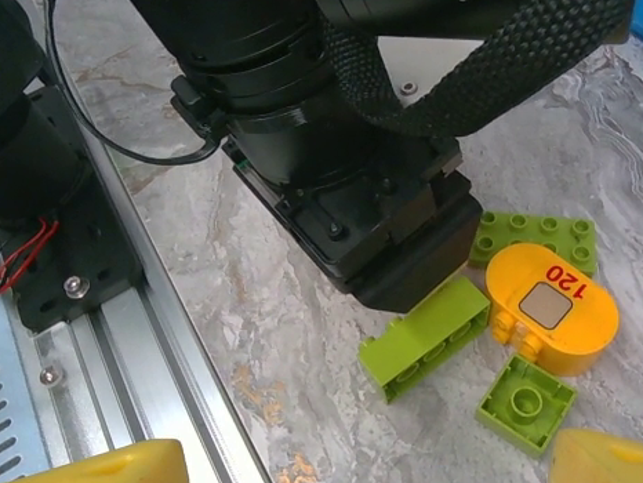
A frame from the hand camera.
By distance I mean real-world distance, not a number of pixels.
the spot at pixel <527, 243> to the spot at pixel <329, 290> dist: 0.107 m.
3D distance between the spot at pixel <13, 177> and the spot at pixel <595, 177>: 0.333 m.
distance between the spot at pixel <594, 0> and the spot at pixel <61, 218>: 0.334 m.
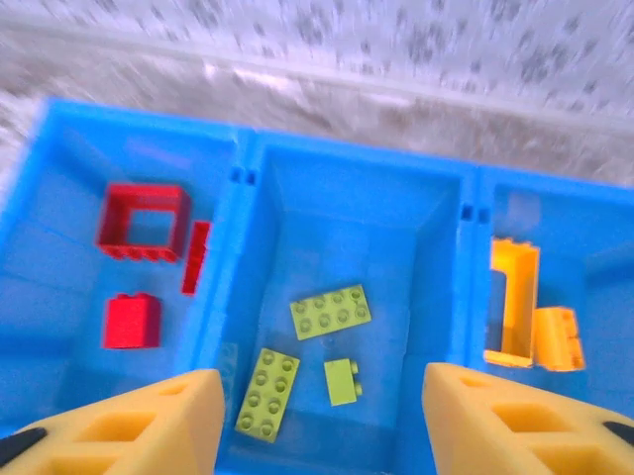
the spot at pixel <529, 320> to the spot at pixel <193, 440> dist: 0.306 m.
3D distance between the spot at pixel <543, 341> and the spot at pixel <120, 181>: 0.378 m.
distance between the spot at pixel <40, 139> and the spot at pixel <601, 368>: 0.451 m.
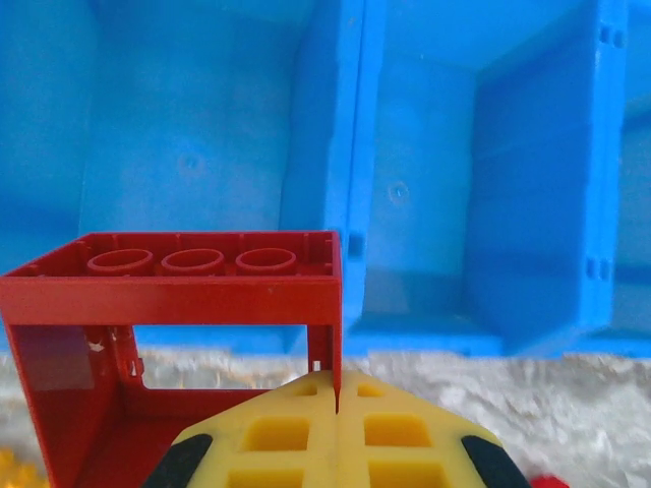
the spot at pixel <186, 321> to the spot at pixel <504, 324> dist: 0.247 m.
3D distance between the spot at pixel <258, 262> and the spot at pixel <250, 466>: 0.047 m.
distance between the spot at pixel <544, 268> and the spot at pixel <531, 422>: 0.180 m.
